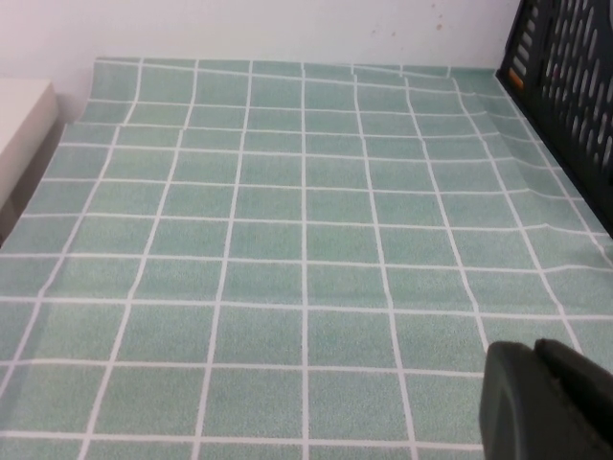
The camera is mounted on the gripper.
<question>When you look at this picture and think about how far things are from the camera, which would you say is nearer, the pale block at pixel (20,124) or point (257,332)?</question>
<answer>Point (257,332)</answer>
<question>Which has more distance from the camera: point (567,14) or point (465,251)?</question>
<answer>Point (567,14)</answer>
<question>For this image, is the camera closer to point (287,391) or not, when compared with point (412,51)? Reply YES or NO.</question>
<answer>YES</answer>
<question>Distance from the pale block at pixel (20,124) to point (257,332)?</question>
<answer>30.5cm</answer>
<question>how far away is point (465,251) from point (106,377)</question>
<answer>22.8cm</answer>
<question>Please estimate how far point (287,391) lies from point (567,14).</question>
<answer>38.1cm</answer>
